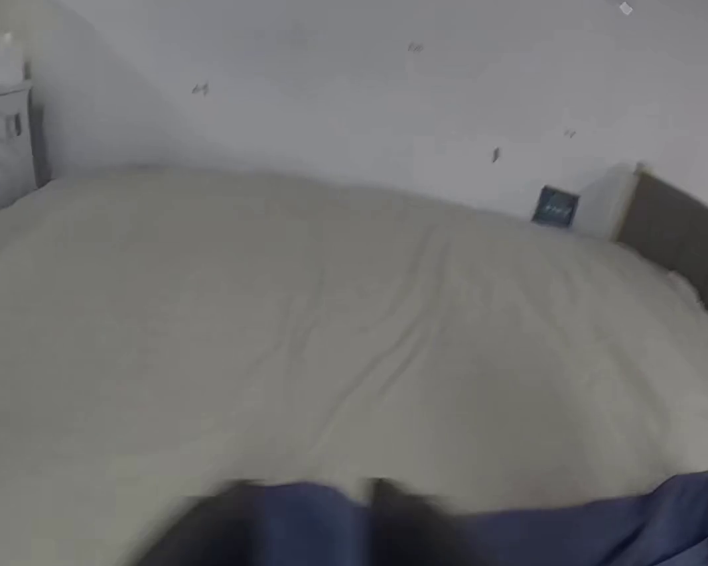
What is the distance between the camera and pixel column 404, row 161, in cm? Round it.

Measured from the camera, pixel column 404, row 161 is 121 cm away.

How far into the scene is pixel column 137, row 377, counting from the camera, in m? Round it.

The camera sees pixel column 137, row 377 at a depth of 0.35 m.

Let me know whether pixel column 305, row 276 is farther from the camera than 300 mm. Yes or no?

Yes

